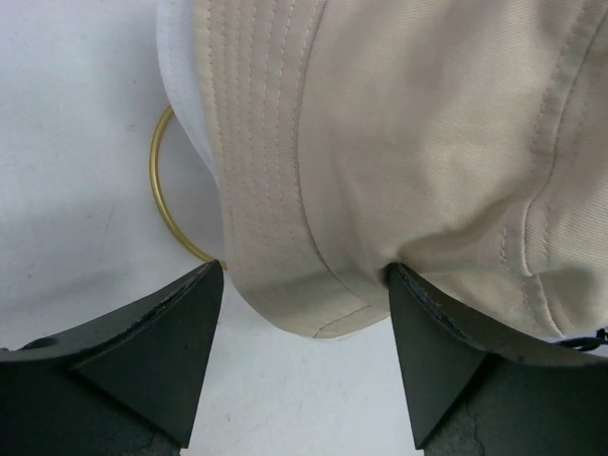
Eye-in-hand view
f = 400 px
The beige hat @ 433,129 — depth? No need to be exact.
12 cm

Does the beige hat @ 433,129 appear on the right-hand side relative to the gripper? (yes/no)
yes

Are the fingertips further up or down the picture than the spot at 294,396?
up

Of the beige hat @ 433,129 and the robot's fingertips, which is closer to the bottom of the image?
the robot's fingertips

